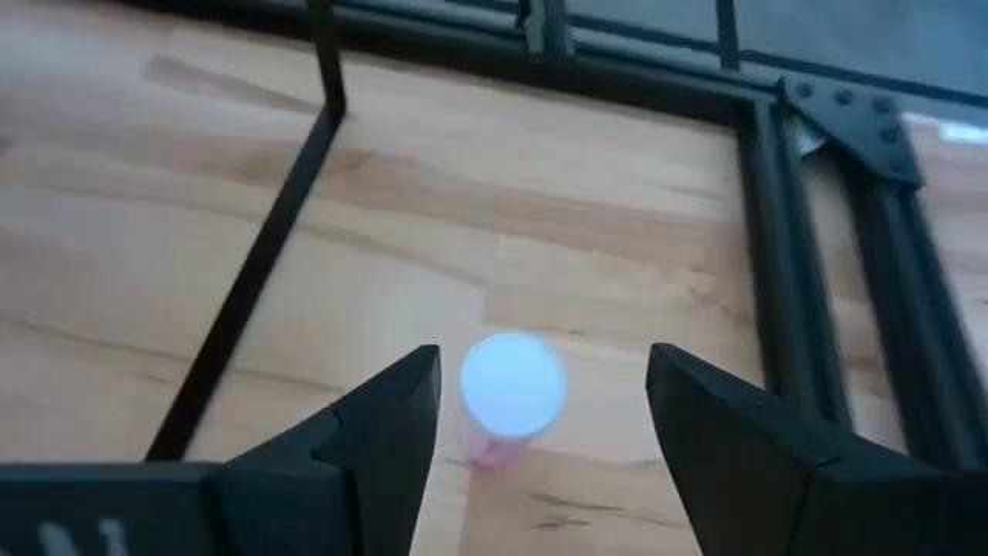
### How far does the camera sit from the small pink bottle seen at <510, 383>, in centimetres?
Somewhere near 12.7 cm.

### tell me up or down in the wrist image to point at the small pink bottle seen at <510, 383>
Needs to go down.

